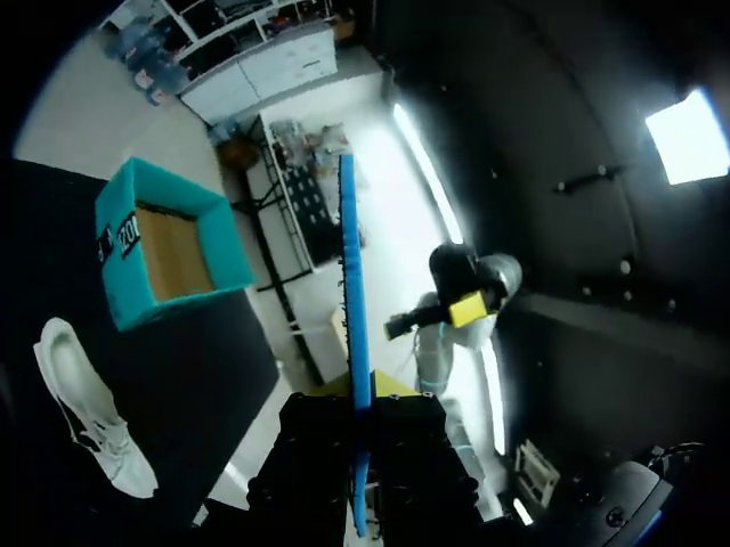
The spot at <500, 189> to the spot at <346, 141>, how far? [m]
Roughly 2.24 m
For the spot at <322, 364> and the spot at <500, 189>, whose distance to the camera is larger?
The spot at <322, 364>
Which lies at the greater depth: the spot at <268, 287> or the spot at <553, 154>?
The spot at <268, 287>
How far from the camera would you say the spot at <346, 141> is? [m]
Roughly 3.08 m
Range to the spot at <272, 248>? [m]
Roughly 3.13 m
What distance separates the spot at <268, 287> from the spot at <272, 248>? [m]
Roughly 0.55 m
